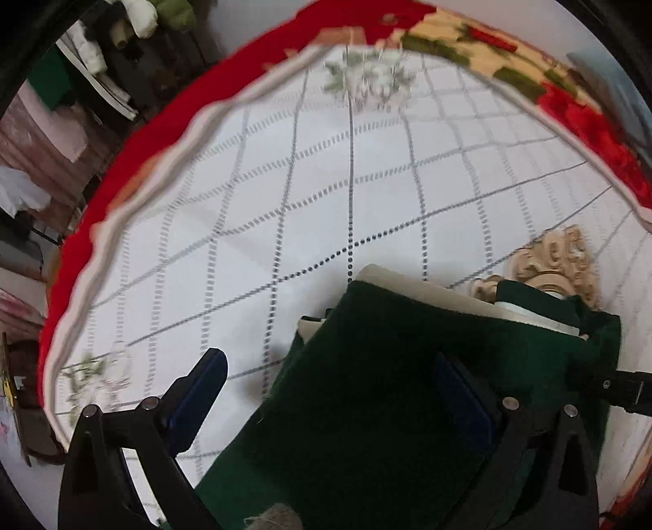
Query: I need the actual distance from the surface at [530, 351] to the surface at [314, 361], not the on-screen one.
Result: It's about 11.8 cm.
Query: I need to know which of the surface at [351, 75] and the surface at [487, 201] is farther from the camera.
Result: Farther: the surface at [351, 75]
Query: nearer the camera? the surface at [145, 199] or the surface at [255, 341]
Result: The surface at [255, 341] is nearer the lens.
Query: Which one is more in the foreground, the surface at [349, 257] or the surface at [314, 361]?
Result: The closer one is the surface at [314, 361].
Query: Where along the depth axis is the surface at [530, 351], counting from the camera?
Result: Around 9.7 cm.
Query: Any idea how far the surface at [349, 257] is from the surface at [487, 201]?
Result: ~12.4 cm
